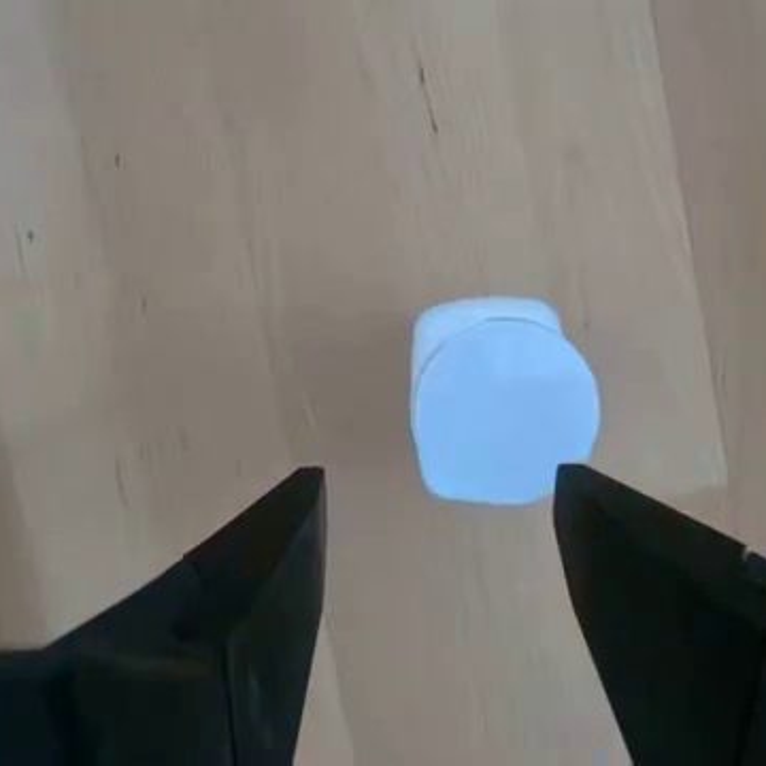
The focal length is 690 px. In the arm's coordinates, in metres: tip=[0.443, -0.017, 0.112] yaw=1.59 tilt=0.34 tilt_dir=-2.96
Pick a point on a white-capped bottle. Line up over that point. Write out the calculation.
White-capped bottle: at (501, 401)
Going straight down, the gripper lands at: (447, 464)
Error right in the image: about 0.010 m
Error up in the image: about 0.014 m
Image right, in the arm's axes = (cos(yaw), sin(yaw)) = (cos(1.59), sin(1.59)) = (-0.019, 1.000)
Image up, in the arm's axes = (-sin(yaw), cos(yaw)) = (-1.000, -0.019)
Move = error right * image right + error up * image up = 0.010 * (-0.019, 1.000) + 0.014 * (-1.000, -0.019) = (-0.014, 0.010) m
New position = tip + move = (0.443, -0.017) + (-0.014, 0.010) = (0.429, -0.007) m
Length of the move = sqrt((-0.014)^2 + 0.010^2) = 0.017 m
Already lined up (within 0.02 m)? 0.017 < 0.02, so yes
